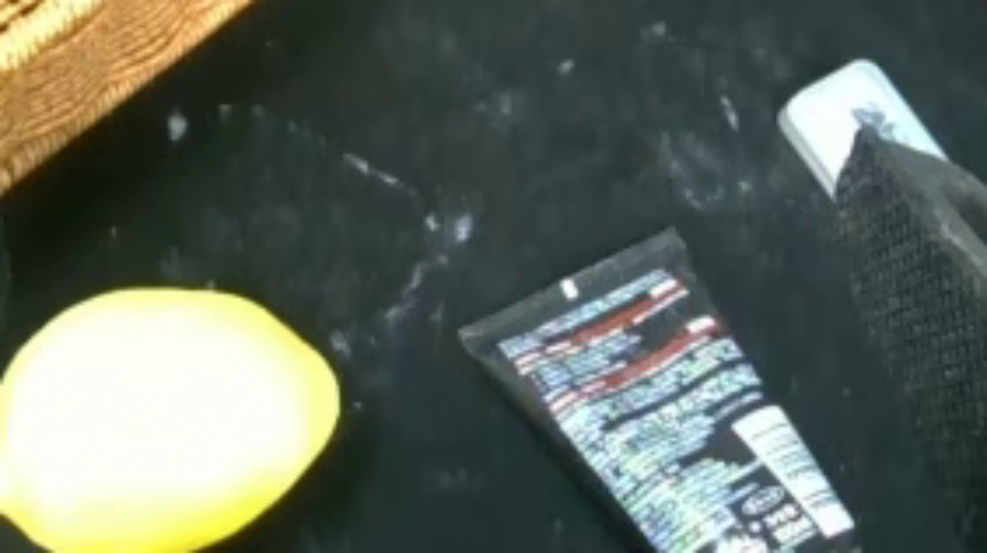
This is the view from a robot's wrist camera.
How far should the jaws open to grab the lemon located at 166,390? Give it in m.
0.066 metres.
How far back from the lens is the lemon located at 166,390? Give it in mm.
260 millimetres.
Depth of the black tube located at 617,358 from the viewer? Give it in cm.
31.7 centimetres.
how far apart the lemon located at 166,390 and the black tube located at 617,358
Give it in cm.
13.2 centimetres.
